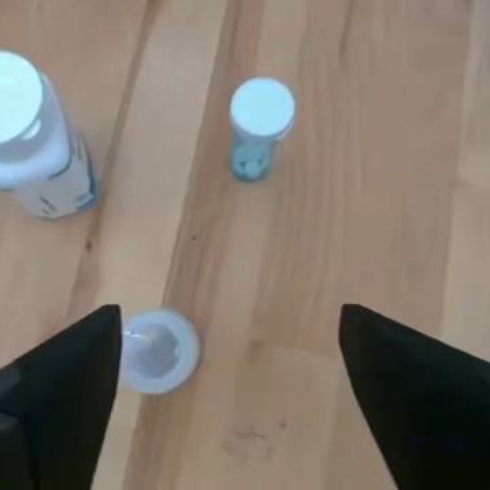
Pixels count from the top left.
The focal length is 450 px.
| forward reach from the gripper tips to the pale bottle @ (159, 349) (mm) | 50 |
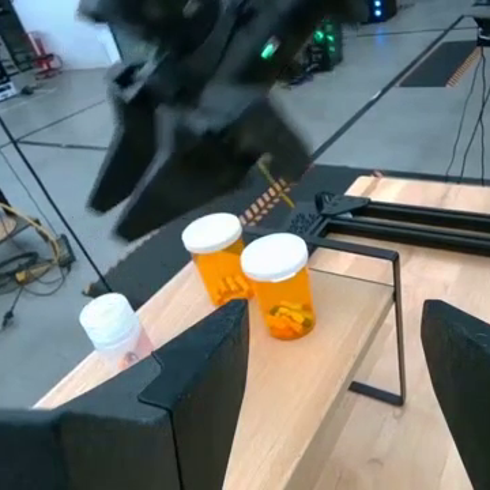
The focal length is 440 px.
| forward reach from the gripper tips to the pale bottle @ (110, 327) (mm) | 151 |
